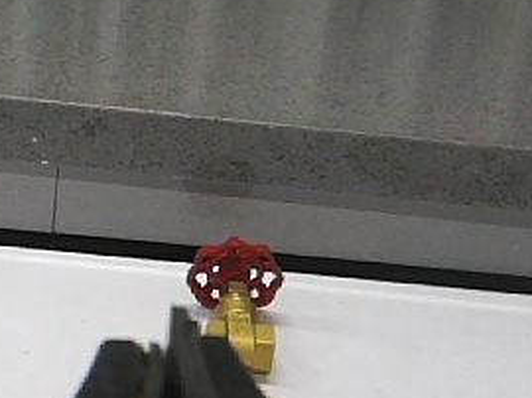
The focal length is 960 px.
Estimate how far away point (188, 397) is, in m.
0.106
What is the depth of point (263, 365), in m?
0.482
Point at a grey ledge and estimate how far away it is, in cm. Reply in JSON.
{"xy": [192, 95], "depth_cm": 59.2}
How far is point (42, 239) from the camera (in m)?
0.602
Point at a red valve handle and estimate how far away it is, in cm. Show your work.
Pixel: (249, 263)
Edge pixels: (187, 274), (280, 270)
Apparent size = sqrt((280 - 187)^2 + (274 - 270)^2) = 93 px
Physical size: about 5.1 cm
Depth = focal length * physical size / apparent size = 960 * 5.1 / 93 = 52.6 cm
